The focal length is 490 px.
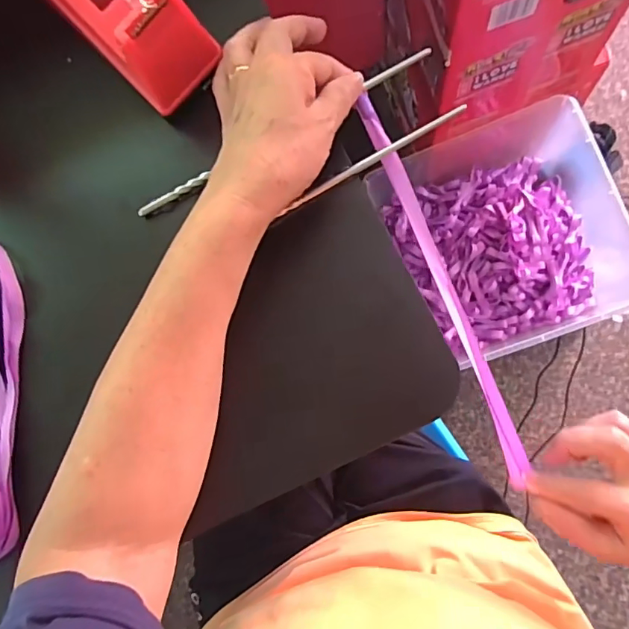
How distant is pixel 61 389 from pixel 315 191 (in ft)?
0.811

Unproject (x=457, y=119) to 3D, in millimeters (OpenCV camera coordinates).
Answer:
(188, -253, 672)

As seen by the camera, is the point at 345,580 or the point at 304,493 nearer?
the point at 345,580

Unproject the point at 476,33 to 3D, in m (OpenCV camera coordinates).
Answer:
(0.154, -0.265, 0.494)

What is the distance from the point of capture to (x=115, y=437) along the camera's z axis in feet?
0.845

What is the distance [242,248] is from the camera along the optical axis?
286 mm

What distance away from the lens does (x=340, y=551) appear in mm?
414

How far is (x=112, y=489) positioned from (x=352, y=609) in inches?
6.85

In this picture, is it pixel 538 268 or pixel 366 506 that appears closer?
pixel 366 506

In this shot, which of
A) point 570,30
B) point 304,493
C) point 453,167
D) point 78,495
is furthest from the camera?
point 453,167

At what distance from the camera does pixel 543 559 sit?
456 mm

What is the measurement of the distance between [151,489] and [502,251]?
58.3cm

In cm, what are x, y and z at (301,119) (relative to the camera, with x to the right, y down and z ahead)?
(-0.8, -10.9, 28.8)

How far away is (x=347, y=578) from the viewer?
341 millimetres

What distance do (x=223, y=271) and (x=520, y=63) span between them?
48.9cm

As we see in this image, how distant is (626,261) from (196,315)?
703 millimetres

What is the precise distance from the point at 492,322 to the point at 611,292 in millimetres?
183

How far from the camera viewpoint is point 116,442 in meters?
0.258

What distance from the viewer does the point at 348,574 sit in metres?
0.348

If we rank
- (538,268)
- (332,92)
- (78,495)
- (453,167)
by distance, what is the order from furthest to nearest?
1. (453,167)
2. (538,268)
3. (332,92)
4. (78,495)

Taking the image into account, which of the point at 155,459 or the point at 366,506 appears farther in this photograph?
the point at 366,506

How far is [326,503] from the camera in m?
0.494

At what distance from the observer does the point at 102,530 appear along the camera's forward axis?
0.826 ft
